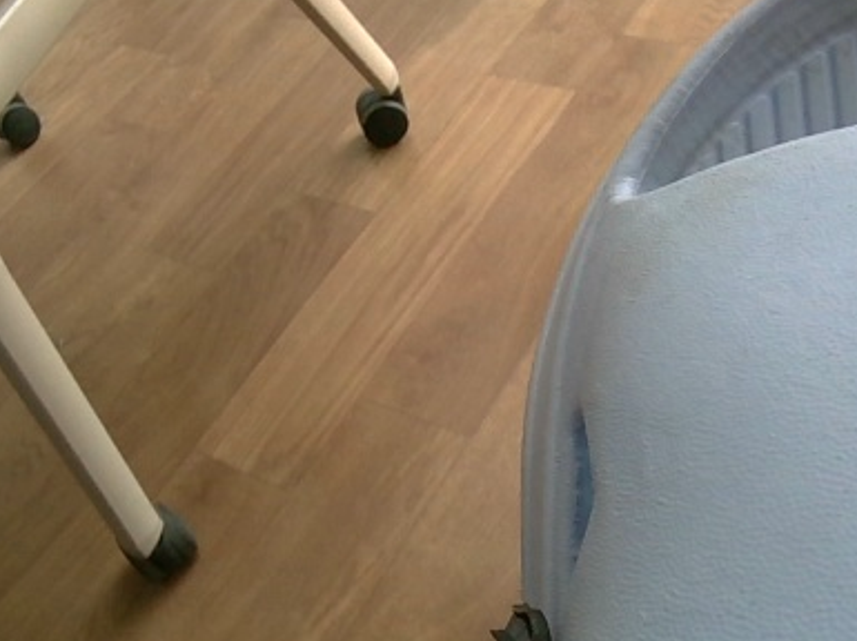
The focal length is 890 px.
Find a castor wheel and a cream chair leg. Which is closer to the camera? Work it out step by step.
Castor wheel: at (379, 110), depth ≈ 83.2 cm
Cream chair leg: at (18, 34), depth ≈ 45.3 cm
Compare the depths: 45.3 < 83.2
Closer to the camera: cream chair leg
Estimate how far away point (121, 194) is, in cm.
93.7
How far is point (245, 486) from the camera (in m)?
0.696
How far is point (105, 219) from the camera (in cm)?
92.1
